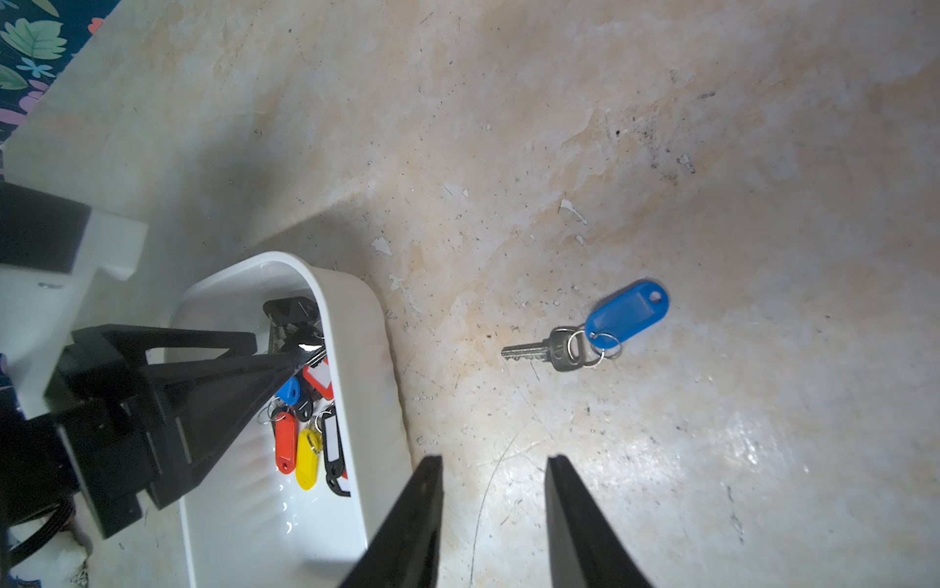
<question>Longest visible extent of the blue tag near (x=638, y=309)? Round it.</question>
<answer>It's about 0.05 m long.</answer>
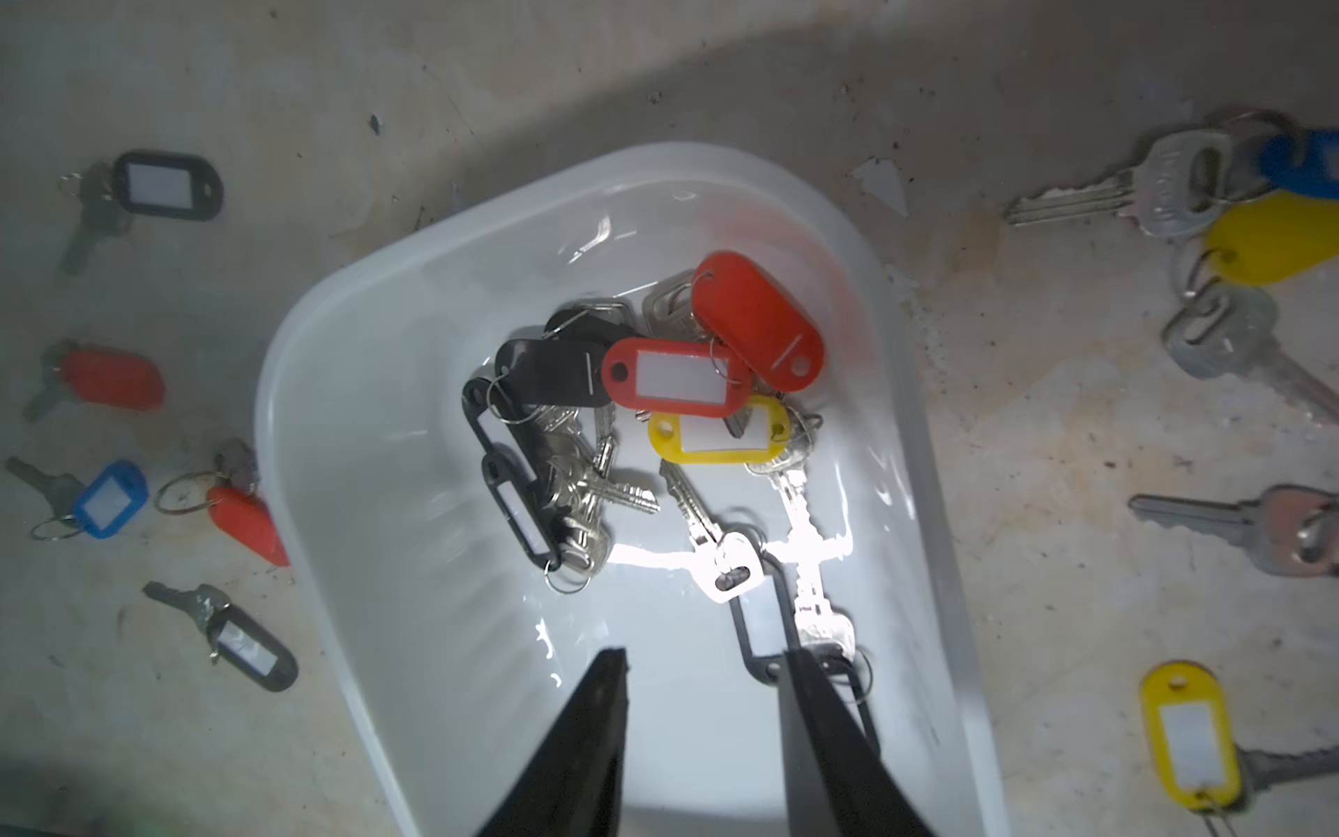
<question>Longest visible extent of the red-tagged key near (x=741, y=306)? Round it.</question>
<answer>It's about 0.05 m long.</answer>
